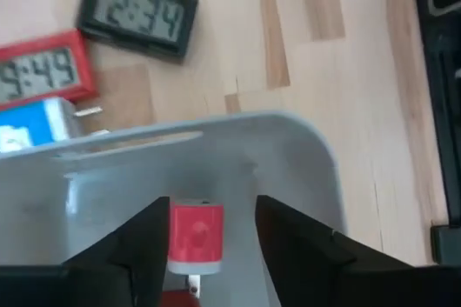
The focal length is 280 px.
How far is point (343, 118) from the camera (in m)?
0.186
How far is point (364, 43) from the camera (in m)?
0.188
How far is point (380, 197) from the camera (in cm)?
19.0
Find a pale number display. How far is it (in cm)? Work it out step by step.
Position in the image: (35, 74)
Opposite edges: (26, 55), (36, 95)
Apparent size = √((36 - 26)² + (95 - 55)²) = 41 px
Real size ≈ 2.2 cm
Depth = focal length · real size / apparent size = 280 · 2.2 / 41 = 15.0 cm
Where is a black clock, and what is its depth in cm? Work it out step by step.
Position in the image: (145, 25)
Opposite edges: (80, 29), (190, 29)
Apparent size = 190 - 80 = 110 px
Real size ≈ 6.1 cm
Depth = focal length · real size / apparent size = 280 · 6.1 / 110 = 15.5 cm
